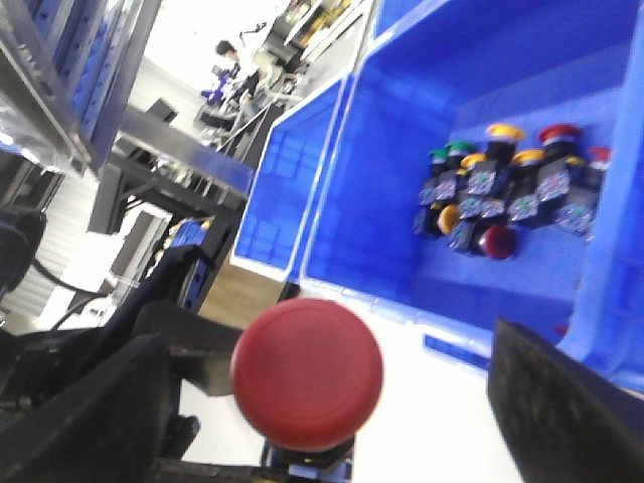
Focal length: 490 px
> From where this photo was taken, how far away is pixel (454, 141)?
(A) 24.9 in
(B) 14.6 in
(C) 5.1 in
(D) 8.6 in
A
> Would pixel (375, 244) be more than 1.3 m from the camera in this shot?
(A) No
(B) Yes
A
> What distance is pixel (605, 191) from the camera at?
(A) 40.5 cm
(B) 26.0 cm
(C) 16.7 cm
B
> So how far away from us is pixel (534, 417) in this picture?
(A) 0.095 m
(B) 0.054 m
A
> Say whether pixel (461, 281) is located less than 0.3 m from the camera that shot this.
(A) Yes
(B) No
B
